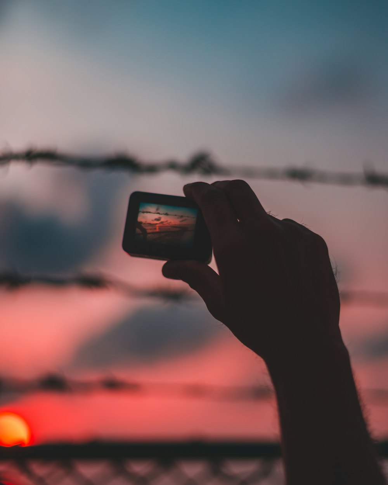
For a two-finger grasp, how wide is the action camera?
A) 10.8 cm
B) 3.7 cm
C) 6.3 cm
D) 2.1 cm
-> C
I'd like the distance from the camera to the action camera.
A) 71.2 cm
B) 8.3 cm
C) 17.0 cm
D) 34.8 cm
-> D
